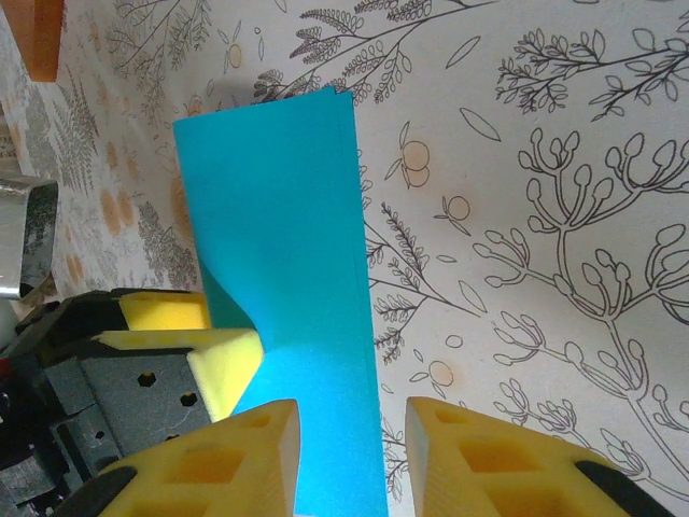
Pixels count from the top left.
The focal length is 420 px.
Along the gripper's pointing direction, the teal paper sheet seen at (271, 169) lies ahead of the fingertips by 0.094 m.
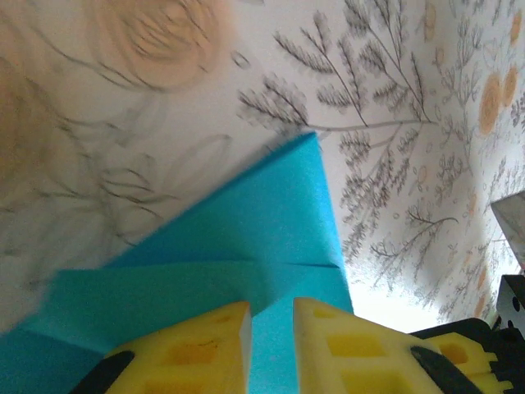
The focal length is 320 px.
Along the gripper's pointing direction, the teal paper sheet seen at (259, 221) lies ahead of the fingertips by 0.007 m.
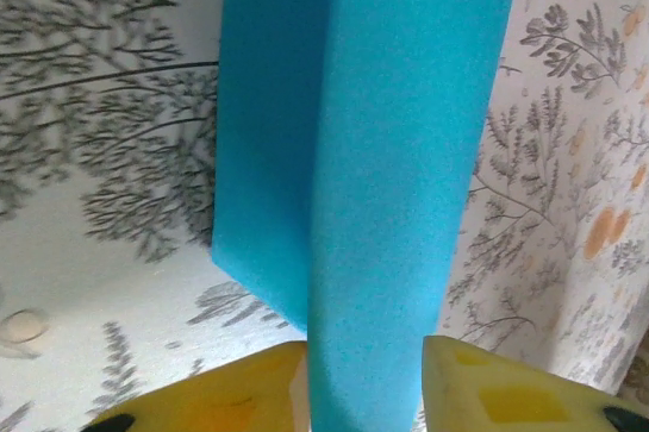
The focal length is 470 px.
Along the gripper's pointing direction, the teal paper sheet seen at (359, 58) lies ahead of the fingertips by 0.007 m.
